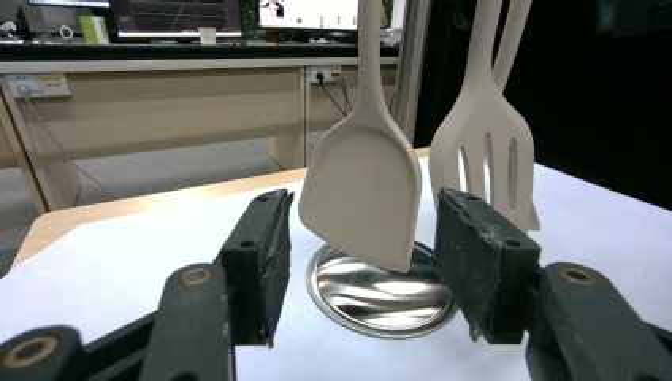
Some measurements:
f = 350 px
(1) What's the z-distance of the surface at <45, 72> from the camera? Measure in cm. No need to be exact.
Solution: around 126 cm
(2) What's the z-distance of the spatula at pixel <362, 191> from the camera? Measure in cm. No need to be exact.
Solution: around 23 cm
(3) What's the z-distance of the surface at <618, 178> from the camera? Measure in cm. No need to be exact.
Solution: around 106 cm
